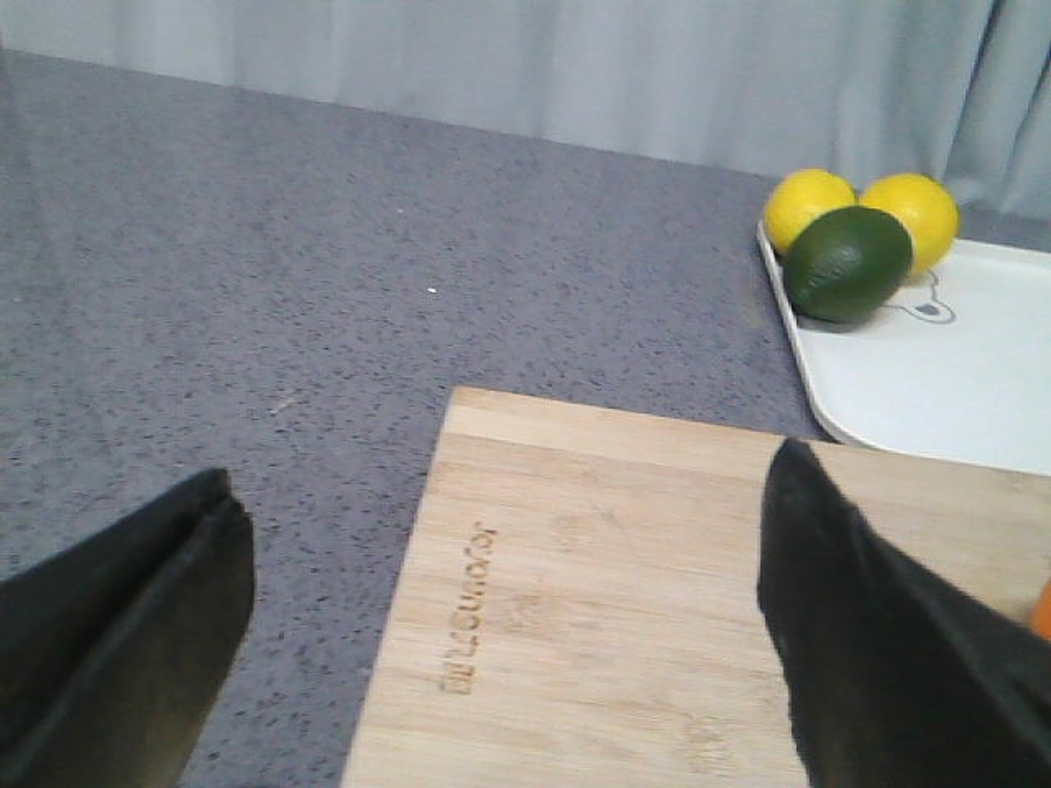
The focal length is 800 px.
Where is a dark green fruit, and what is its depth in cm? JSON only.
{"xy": [848, 261], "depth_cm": 46.5}
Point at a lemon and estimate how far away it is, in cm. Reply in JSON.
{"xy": [808, 192], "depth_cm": 53.8}
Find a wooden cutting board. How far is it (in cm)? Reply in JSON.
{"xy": [575, 641], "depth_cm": 27.5}
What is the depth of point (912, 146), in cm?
68.0
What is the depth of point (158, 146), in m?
0.59
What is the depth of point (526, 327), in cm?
46.0
